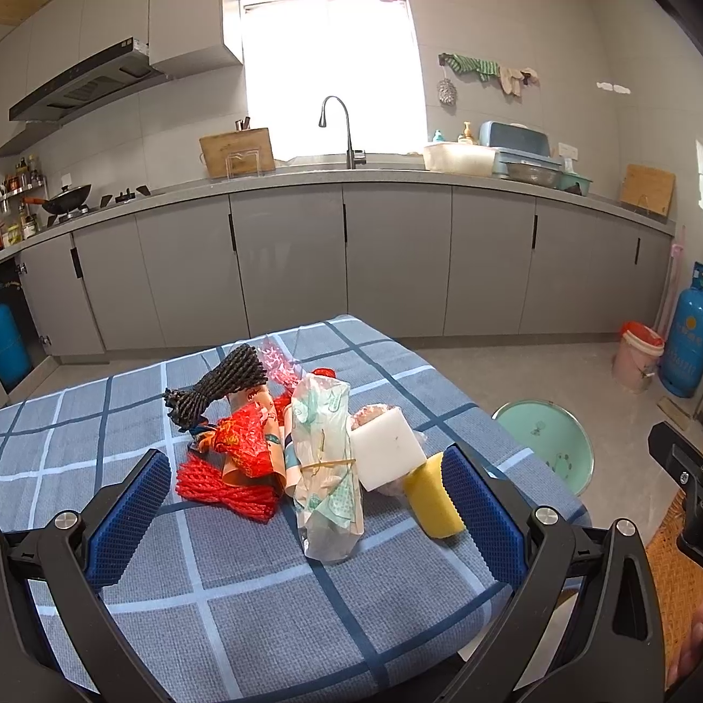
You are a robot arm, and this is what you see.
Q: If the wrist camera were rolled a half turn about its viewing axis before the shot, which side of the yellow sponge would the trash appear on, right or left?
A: right
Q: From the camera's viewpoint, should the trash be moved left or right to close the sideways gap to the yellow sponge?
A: right
